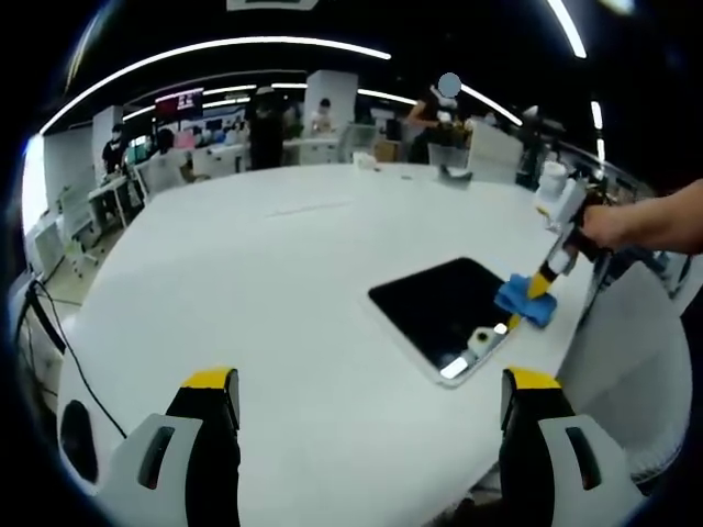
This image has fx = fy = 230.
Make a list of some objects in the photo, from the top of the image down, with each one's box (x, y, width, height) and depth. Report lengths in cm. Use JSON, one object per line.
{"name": "black monitor", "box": [386, 117, 16, 25], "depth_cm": 370.5}
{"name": "black monitor", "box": [205, 119, 18, 13], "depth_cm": 288.6}
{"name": "white chair", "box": [338, 124, 42, 40], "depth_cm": 251.6}
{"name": "black tablet", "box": [369, 258, 142, 121], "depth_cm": 28.8}

